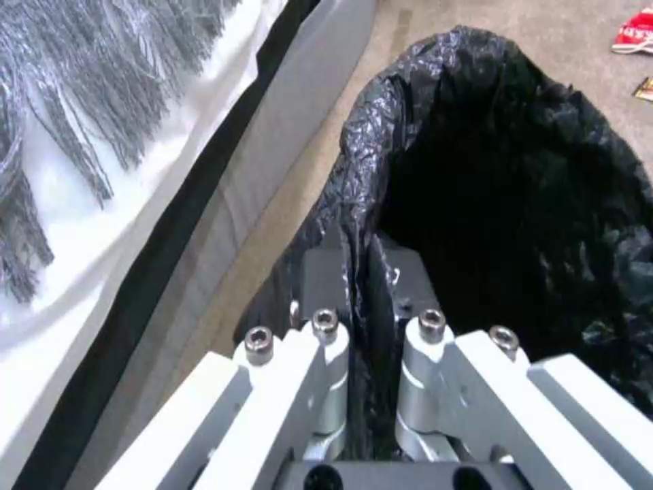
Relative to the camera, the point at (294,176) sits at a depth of 30.8 in.
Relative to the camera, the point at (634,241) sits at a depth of 6.6 in.
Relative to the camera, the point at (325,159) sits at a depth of 31.4 in.
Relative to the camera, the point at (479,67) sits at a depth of 6.3 in.
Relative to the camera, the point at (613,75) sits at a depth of 31.6 in.
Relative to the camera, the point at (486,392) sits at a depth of 2.7 in.
